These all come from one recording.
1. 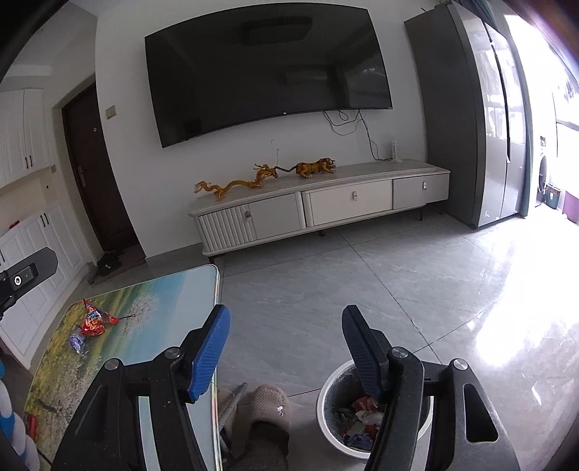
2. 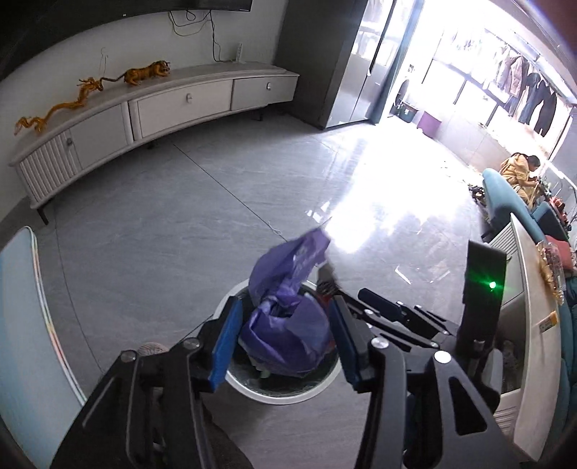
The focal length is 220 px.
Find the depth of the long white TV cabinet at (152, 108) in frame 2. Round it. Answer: 77 cm
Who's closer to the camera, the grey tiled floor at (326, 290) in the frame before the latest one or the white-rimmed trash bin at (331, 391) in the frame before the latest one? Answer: the white-rimmed trash bin
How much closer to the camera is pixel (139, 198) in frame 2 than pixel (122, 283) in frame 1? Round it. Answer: 65 cm
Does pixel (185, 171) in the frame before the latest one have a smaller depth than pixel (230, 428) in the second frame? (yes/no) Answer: no
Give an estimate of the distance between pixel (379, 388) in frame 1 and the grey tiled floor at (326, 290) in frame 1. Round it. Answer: 100 cm
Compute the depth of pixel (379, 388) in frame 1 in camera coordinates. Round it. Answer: 7 cm
